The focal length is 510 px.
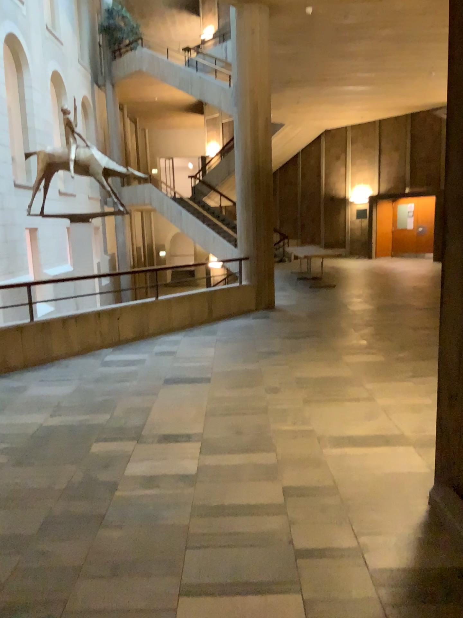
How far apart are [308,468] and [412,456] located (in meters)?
0.68

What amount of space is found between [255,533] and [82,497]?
1.04 m

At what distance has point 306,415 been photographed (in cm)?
398

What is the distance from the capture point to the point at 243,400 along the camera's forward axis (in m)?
4.34

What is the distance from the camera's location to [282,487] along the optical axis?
291cm

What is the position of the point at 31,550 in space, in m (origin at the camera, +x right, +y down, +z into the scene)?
(-0.95, 1.14, 2.42)

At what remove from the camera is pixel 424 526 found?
2500 millimetres

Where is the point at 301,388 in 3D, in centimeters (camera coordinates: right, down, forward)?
(62, 73, 460)

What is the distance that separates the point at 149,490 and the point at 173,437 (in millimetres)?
720

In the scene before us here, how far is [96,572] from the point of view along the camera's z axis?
2258 mm

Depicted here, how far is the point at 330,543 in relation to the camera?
241 centimetres

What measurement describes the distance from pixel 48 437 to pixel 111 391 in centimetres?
101

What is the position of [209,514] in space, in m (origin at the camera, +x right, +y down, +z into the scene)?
(-0.12, 1.07, 2.67)

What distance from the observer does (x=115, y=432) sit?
3.76 m

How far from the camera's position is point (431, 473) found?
296cm

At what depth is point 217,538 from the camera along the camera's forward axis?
2.46 metres
